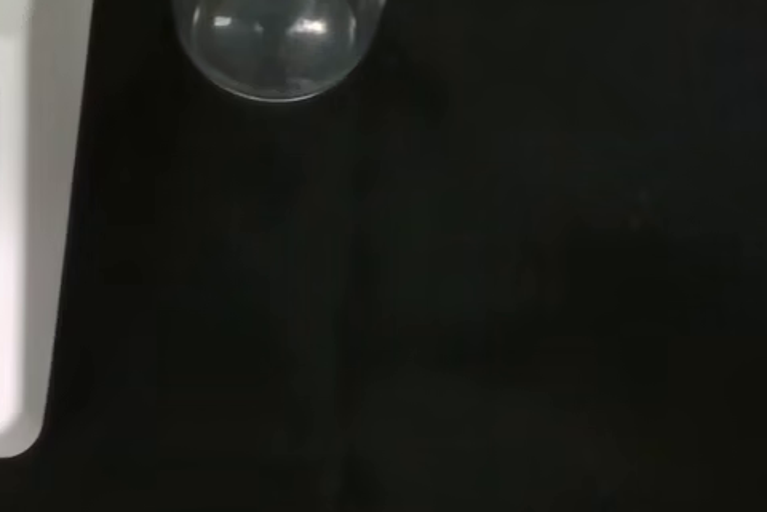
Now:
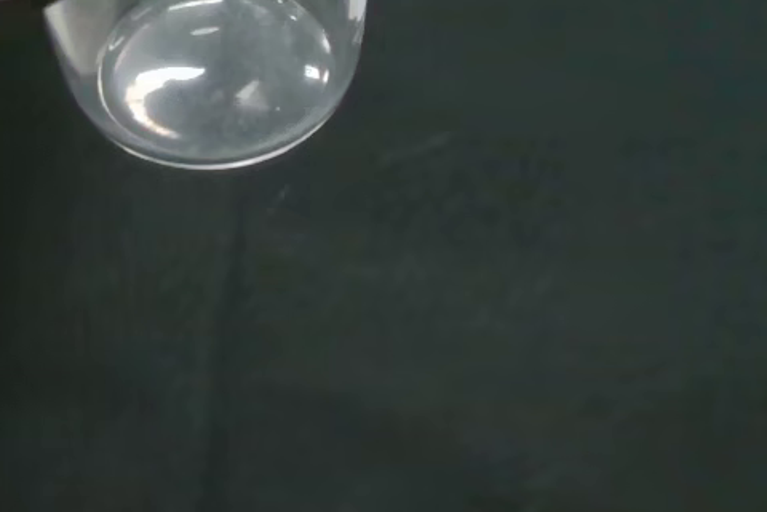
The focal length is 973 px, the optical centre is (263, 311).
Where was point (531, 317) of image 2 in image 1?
[631, 63]
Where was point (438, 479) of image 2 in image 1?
[550, 205]
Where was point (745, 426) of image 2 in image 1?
out of view
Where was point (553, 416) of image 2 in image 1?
[650, 149]
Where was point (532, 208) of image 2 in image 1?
out of view
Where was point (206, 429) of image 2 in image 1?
[351, 172]
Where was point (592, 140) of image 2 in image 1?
out of view
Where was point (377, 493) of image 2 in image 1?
[498, 219]
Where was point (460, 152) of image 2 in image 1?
out of view
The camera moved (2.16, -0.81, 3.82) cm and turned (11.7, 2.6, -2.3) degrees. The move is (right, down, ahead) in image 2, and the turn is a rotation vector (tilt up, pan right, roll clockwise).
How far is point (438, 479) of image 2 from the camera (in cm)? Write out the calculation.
Match in image 1: (550, 205)
Lens distortion: small
Without the rotation = (550, 205) rotated by (-11.7, -2.6, 2.3) degrees = (502, 415)
Parallax in x = 502 − 438 = 64 px
Pixels from centre = 502 − 263 = 239 px
Depth = (focal length × move right − pixels from centre × move ahead) ÷ parallax = (973 × 2.16 − 239 × 3.82) ÷ 64 = (2101.68 − 912.98) ÷ 64 = 1188.7 ÷ 64 = 18.6 cm
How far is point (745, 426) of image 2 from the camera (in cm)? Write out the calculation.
Match in image 1: out of view, so can't triangulate
Estimated depth ≈ 20.7 cm
